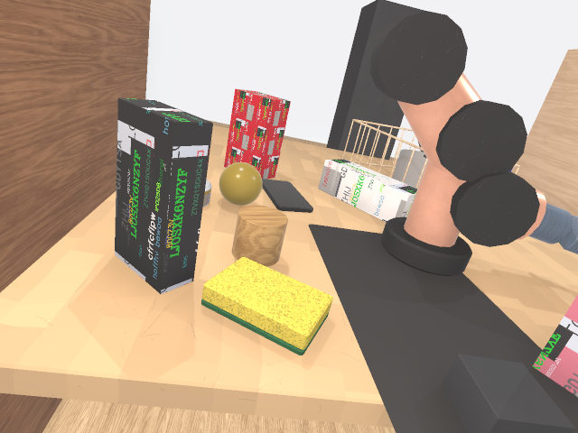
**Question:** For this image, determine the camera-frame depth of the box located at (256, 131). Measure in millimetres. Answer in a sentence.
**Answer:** The box located at (256, 131) appears at a camera distance of 713mm.

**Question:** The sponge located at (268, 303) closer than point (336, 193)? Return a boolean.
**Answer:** true

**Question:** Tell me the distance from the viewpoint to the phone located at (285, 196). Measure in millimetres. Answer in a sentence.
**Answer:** The distance from the camera to the phone located at (285, 196) comes out to 672mm.

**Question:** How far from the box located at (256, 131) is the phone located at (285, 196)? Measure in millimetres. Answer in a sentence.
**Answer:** The estimated distance from the box located at (256, 131) to the phone located at (285, 196) is 150mm.

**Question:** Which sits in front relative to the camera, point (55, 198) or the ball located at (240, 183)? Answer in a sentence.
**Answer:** Between point (55, 198) and the ball located at (240, 183), the one closer to the camera is the ball located at (240, 183).

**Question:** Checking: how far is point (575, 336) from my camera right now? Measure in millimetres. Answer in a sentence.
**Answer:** The z-distance from the camera to point (575, 336) is 341mm.

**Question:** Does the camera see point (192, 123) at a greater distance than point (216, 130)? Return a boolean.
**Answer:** false

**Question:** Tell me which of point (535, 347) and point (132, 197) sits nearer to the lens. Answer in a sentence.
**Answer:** Looking at point (535, 347) and point (132, 197), what sits nearer the lens is point (132, 197).

